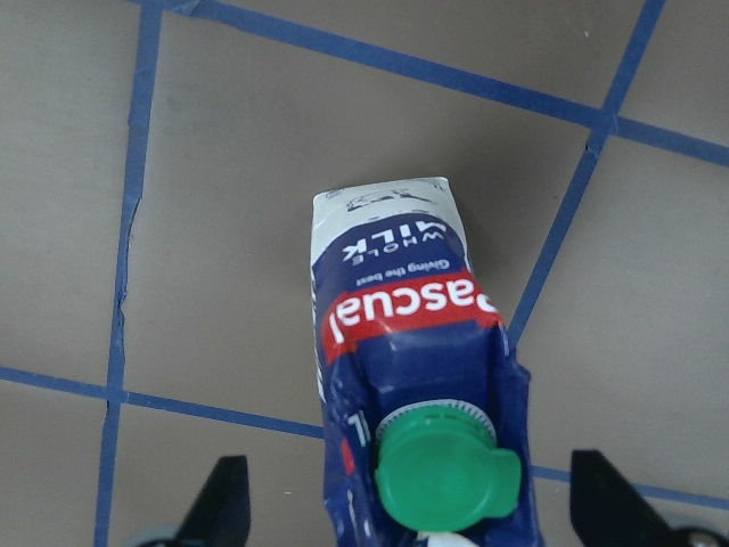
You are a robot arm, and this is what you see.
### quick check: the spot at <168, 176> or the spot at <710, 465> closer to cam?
the spot at <168, 176>

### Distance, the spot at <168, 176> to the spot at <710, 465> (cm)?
42.2 cm

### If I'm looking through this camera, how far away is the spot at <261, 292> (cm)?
31.8 cm

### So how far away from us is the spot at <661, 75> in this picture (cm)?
27.2 cm

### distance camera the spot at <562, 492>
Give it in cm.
39.3 cm

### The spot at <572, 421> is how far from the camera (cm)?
36.5 cm

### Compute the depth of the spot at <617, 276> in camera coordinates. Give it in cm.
32.0 cm

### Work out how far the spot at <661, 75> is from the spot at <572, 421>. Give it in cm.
22.6 cm

